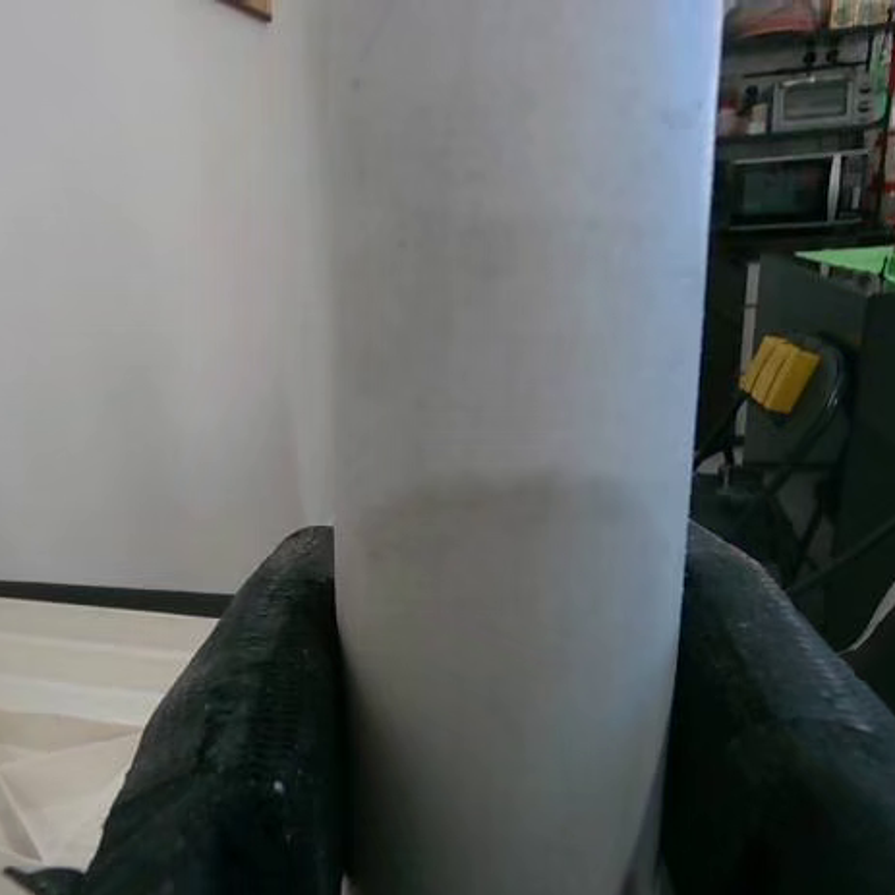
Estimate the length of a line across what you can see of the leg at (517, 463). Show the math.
True size: about 2.9 cm
Endpoints: (333, 463), (691, 463)
Apparent size = 691 - 333 = 358 px
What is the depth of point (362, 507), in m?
0.06
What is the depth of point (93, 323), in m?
0.83
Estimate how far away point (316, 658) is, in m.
0.07
